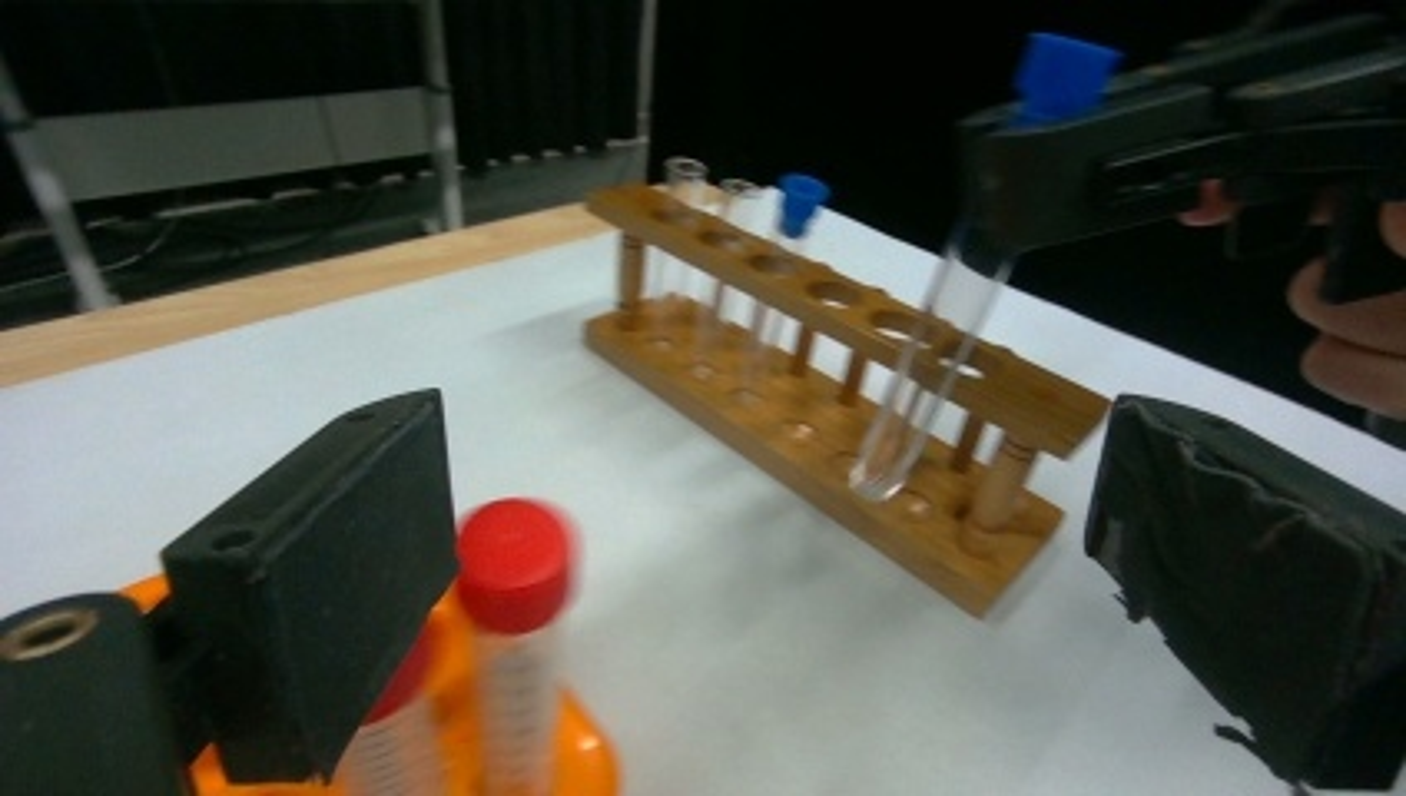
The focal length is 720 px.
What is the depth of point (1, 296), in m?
1.470
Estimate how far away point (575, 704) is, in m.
0.174
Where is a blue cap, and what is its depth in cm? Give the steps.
Pixel: (1066, 64)
Opposite edges: (1020, 76), (1100, 96)
Apparent span = √((1100 - 1020)² + (96 - 76)²) = 82 px
True span ≈ 1.6 cm
Distance = focal length · true span / apparent span = 720 · 1.6 / 82 = 14.0 cm
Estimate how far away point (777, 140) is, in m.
1.292
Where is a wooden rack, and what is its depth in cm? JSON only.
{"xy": [963, 525], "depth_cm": 27.4}
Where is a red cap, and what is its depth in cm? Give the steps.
Pixel: (515, 532)
Opposite edges: (515, 499), (515, 631)
Apparent span = 631 - 499 = 132 px
True span ≈ 2.2 cm
Distance = focal length · true span / apparent span = 720 · 2.2 / 132 = 12.0 cm
